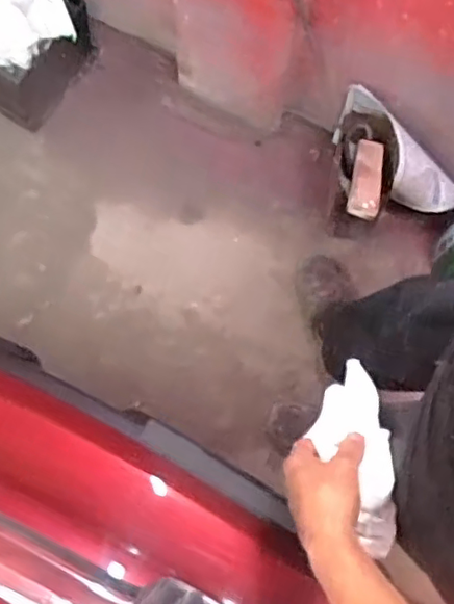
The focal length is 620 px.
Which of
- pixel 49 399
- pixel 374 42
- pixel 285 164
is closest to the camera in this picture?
pixel 49 399

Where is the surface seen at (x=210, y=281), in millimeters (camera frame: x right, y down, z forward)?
(-36, -47, 1373)

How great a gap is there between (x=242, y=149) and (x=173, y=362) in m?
0.530

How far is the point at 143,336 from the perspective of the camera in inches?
51.22

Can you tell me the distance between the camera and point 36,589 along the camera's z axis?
44.6 cm

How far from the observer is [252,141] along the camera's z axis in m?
1.447

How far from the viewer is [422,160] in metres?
1.225

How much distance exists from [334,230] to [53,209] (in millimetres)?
629

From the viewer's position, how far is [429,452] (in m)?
0.478

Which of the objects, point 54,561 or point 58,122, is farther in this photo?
point 58,122

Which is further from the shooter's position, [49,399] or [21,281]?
[21,281]

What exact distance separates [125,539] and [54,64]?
1064mm

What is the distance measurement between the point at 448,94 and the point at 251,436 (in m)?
0.763

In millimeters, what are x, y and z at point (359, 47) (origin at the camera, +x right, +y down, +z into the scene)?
(222, -427, 1035)

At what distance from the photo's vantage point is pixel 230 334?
4.445 ft

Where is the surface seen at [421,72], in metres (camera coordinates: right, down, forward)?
(0.327, -0.388, 1.049)

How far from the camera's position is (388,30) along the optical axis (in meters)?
0.984

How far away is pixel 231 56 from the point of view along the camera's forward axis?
3.913 ft

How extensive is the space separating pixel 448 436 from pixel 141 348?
909mm

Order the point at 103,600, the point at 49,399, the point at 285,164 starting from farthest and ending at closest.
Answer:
the point at 285,164 > the point at 49,399 > the point at 103,600

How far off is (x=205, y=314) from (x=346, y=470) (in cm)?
81.6

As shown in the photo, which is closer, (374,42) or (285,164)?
(374,42)

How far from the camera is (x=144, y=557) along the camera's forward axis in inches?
29.08
